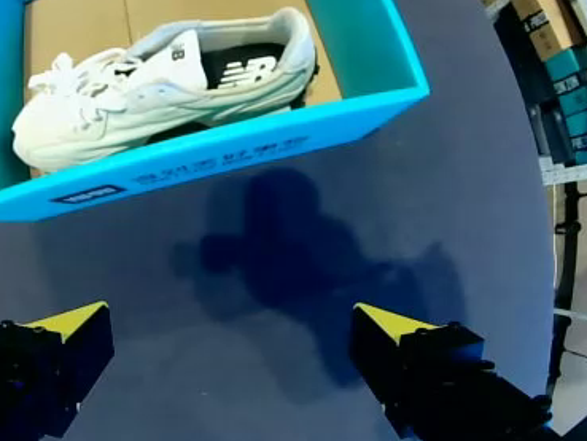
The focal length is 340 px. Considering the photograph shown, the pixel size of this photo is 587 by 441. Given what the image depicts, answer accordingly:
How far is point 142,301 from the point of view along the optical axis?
0.31 meters

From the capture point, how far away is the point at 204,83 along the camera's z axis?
21.6cm

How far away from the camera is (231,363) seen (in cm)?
32.7

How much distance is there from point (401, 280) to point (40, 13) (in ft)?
1.79

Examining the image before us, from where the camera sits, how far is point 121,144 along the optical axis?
0.785 feet

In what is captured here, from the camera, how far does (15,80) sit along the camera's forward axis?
0.25m

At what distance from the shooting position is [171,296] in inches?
12.37

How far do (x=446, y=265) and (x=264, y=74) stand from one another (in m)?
0.30

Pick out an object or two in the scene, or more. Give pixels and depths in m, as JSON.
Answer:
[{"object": "white shoe", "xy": [163, 81], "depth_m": 0.195}]

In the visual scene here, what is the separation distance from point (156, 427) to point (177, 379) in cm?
7.6

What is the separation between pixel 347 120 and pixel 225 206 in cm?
15.4

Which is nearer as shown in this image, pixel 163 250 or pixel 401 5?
pixel 163 250

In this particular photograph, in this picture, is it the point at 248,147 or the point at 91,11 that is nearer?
the point at 248,147

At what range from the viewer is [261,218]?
1.086 feet

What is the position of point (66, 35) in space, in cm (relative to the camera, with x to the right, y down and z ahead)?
(-25.7, -21.4, 27.8)

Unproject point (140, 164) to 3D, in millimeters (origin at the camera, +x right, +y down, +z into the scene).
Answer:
(-94, -34, 189)

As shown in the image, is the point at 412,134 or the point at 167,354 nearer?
the point at 167,354

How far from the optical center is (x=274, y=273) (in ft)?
1.10
